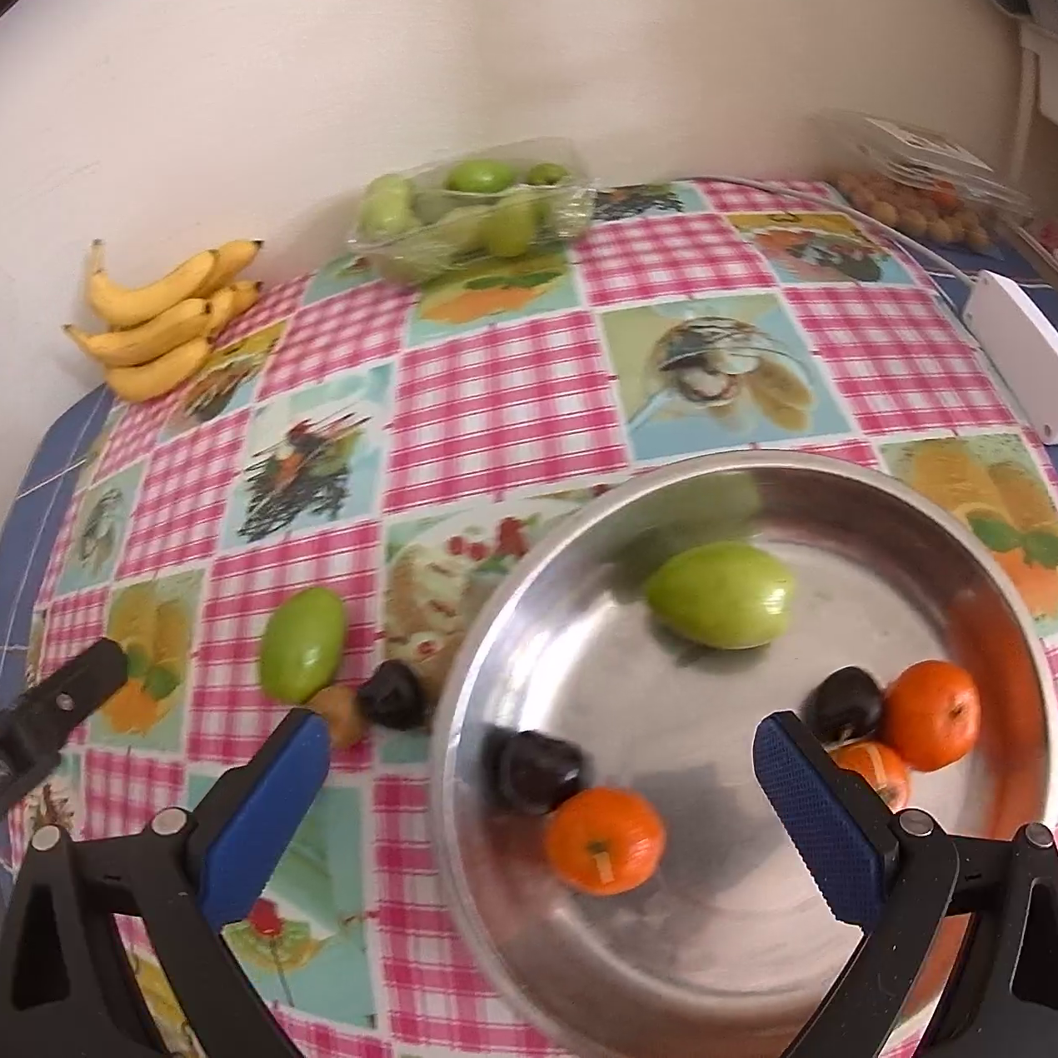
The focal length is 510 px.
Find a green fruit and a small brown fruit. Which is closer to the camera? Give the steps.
Green fruit: at (721, 592), depth ≈ 16.7 cm
Small brown fruit: at (343, 715), depth ≈ 18.9 cm
Depths: 16.7 < 18.9
Closer to the camera: green fruit
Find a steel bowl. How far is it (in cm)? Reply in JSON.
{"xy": [762, 959], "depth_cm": 13.1}
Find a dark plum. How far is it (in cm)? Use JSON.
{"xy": [850, 701], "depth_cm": 14.7}
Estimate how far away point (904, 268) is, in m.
0.258
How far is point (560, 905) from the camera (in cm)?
15.5
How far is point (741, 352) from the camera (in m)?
0.250
